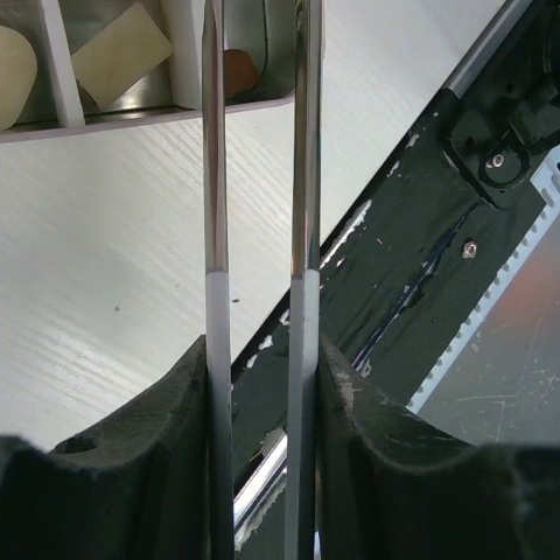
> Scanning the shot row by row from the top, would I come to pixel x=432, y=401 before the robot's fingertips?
No.
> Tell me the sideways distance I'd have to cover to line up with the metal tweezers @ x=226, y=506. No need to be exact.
About 8 mm left.
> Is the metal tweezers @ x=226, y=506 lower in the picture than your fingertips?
Yes.
